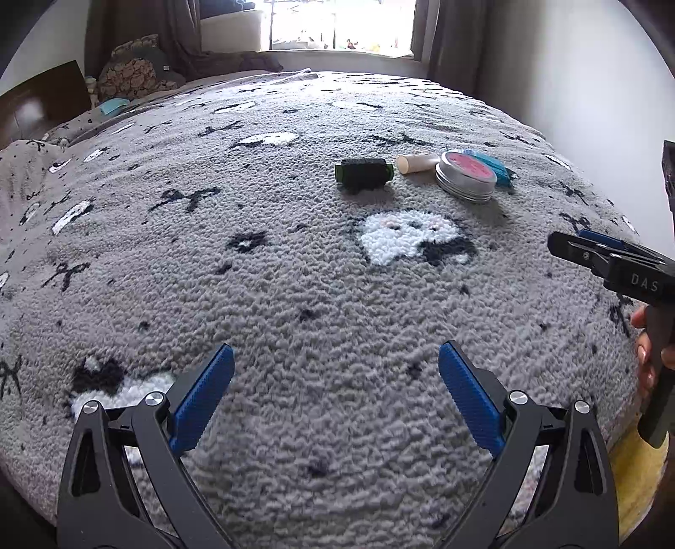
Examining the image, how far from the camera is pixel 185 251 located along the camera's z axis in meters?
0.171

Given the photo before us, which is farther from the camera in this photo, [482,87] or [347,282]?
[482,87]

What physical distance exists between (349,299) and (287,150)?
0.225 meters

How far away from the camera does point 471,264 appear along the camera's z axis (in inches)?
6.93

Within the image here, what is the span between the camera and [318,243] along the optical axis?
182 millimetres

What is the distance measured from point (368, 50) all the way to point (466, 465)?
2501mm

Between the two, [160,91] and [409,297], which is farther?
[160,91]

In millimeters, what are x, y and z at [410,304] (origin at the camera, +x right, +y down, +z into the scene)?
(43, 19, 149)

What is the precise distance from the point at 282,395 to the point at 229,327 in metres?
0.048

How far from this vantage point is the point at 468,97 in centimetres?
76.7

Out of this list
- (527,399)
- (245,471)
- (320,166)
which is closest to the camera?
(527,399)

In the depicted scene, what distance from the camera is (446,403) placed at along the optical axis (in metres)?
0.108

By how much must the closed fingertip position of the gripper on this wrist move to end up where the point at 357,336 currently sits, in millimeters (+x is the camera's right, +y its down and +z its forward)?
(10, -1, 4)

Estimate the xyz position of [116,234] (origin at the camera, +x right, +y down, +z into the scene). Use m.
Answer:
(-0.221, -0.037, 0.186)

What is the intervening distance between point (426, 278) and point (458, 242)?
55mm

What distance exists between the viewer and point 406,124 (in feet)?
1.261

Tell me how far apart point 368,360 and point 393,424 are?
0.035m

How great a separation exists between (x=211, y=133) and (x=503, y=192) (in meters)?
0.439

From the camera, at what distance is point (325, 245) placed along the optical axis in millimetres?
179

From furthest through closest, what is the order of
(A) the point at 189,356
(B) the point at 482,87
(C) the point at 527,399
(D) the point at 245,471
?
(B) the point at 482,87 > (A) the point at 189,356 > (D) the point at 245,471 > (C) the point at 527,399

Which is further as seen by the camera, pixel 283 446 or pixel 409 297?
pixel 409 297

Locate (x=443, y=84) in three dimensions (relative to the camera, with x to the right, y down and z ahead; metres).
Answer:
(0.675, -1.202, 1.247)

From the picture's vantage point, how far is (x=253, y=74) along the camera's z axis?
3.286 feet

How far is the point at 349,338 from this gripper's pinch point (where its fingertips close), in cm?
0.6

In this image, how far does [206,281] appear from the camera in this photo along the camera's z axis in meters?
0.152

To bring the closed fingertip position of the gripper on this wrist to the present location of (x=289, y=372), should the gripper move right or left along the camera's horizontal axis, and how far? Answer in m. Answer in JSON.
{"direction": "left", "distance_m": 0.024}

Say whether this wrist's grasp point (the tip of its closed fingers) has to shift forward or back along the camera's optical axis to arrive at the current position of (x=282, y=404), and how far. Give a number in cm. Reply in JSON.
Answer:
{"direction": "back", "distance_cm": 2.3}
